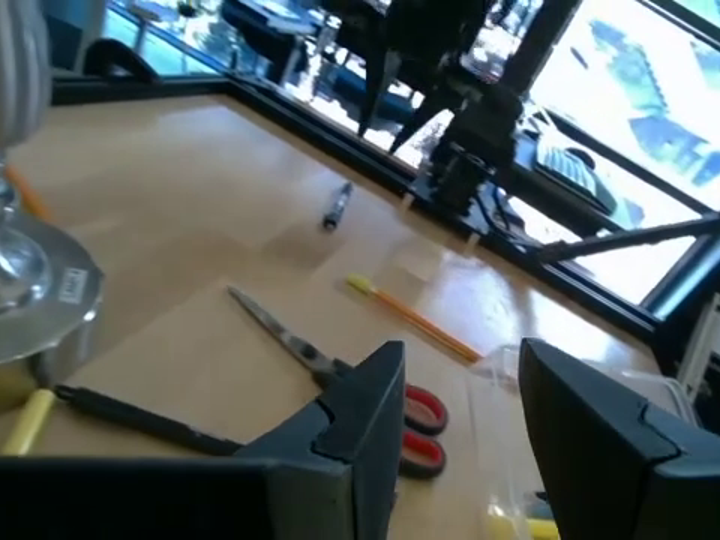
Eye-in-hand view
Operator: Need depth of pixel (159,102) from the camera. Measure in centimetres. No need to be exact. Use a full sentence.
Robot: Along the camera's viewing axis, pixel (159,102) is 60 centimetres out.
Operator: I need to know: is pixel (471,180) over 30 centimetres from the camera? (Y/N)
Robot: Y
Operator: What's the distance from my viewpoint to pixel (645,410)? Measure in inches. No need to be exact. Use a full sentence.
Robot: Looking through the camera, pixel (645,410) is about 3 inches away.
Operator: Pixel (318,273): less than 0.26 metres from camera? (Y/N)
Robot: N
